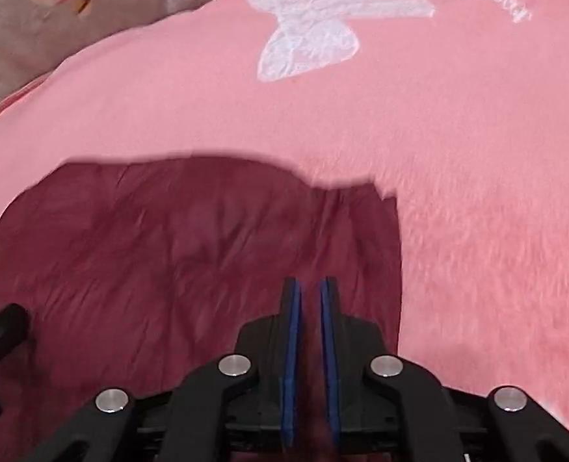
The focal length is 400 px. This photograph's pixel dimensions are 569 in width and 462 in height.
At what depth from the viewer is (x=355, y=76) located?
0.331 metres

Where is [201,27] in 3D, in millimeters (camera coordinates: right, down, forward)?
(-117, -272, 487)

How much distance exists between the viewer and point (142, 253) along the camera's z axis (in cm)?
18.3

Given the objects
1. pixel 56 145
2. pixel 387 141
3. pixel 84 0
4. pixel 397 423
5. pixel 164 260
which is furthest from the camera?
pixel 84 0

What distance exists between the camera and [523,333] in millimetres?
161

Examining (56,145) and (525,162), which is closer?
(525,162)

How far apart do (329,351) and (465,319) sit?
11.7 cm

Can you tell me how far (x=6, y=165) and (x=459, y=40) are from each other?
578mm

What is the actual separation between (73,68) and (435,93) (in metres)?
0.522

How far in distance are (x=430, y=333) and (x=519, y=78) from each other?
0.230 m

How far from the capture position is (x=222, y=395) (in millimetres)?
73

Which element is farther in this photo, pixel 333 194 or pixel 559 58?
pixel 559 58

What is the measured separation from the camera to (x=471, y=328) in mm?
173

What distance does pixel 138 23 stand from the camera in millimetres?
550

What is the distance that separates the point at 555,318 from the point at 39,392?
24.0 cm

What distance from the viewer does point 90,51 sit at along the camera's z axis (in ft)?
1.757

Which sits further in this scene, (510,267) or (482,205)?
(482,205)

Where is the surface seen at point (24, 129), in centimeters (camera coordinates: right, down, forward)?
(-38.3, -13.4, 48.4)

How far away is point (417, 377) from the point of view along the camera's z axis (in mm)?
74

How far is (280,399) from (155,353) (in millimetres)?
90

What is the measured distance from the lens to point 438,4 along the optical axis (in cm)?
38.4

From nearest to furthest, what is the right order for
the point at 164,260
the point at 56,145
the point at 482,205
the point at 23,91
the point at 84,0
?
the point at 164,260 < the point at 482,205 < the point at 56,145 < the point at 84,0 < the point at 23,91

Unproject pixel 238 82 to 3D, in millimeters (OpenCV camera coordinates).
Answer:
(-48, -148, 381)
